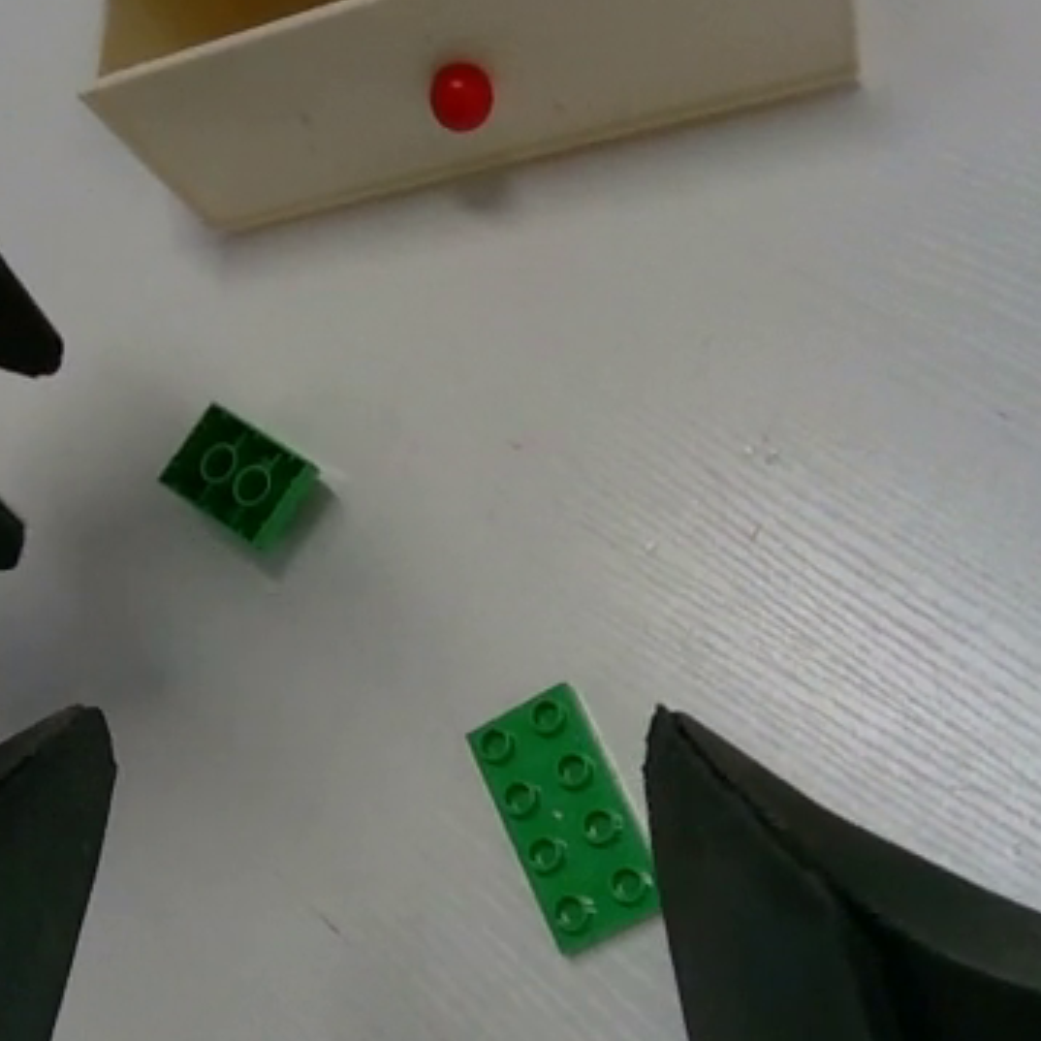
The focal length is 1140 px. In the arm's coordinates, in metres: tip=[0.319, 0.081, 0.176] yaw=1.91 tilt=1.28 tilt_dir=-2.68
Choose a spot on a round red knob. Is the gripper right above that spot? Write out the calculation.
Round red knob: pixel (460, 85)
Spot straight below the gripper: (633, 887)
Error right in the image ≈ -0.028 m
Error up in the image ≈ 0.226 m
Image right, in the arm's axes = (cos(yaw), sin(yaw)) = (cos(1.91), sin(1.91)) = (-0.333, 0.943)
Image up, in the arm's axes = (-sin(yaw), cos(yaw)) = (-0.943, -0.333)
Move = error right · image right + error up · image up = -0.028 · (-0.333, 0.943) + 0.226 · (-0.943, -0.333) = (-0.204, -0.102) m
New position = tip + move = (0.319, 0.081) + (-0.204, -0.102) = (0.115, -0.021) m
Length of the move = √((-0.204)² + (-0.102)²) = 0.228 m
Lined up (within 0.02 m)? 0.228 ≥ 0.02, so no
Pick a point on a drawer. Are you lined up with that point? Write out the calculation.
Drawer: pixel (280, 39)
Spot straight below the gripper: (633, 887)
Error right in the image ≈ -0.073 m
Error up in the image ≈ 0.232 m
Image right, in the arm's axes = (cos(yaw), sin(yaw)) = (cos(1.91), sin(1.91)) = (-0.333, 0.943)
Image up, in the arm's axes = (-sin(yaw), cos(yaw)) = (-0.943, -0.333)
Move = error right · image right + error up · image up = -0.073 · (-0.333, 0.943) + 0.232 · (-0.943, -0.333) = (-0.194, -0.146) m
New position = tip + move = (0.319, 0.081) + (-0.194, -0.146) = (0.125, -0.065) m
Length of the move = √((-0.194)² + (-0.146)²) = 0.243 m
Lined up (within 0.02 m)? 0.243 ≥ 0.02, so no
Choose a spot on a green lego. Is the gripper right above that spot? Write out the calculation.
Green lego: pixel (545, 769)
Spot straight below the gripper: (633, 887)
Error right in the image ≈ -0.022 m
Error up in the image ≈ 0.032 m
Image right, in the arm's axes = (cos(yaw), sin(yaw)) = (cos(1.91), sin(1.91)) = (-0.333, 0.943)
Image up, in the arm's axes = (-sin(yaw), cos(yaw)) = (-0.943, -0.333)
Move = error right · image right + error up · image up = -0.022 · (-0.333, 0.943) + 0.032 · (-0.943, -0.333) = (-0.023, -0.031) m
New position = tip + move = (0.319, 0.081) + (-0.023, -0.031) = (0.296, 0.050) m
Length of the move = √((-0.023)² + (-0.031)²) = 0.039 m
Lined up (within 0.02 m)? 0.039 ≥ 0.02, so no
